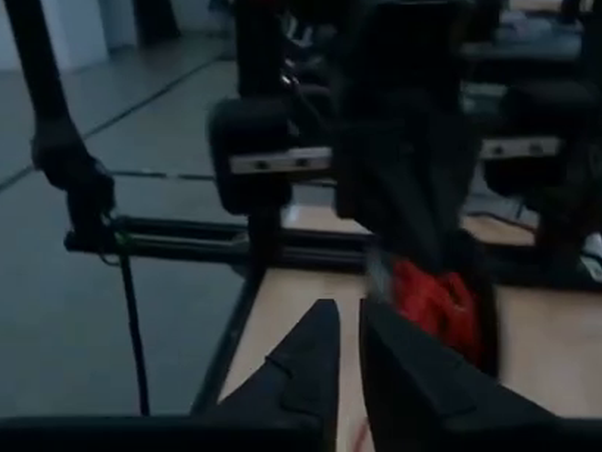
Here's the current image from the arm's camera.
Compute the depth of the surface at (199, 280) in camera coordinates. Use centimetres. 194.7 centimetres
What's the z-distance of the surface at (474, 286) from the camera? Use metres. 0.172 metres
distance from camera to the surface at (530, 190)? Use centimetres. 26.1 centimetres
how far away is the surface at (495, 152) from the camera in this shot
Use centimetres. 24.7 centimetres
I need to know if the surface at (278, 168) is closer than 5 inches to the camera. no
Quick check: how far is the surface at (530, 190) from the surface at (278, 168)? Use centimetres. 13.9 centimetres
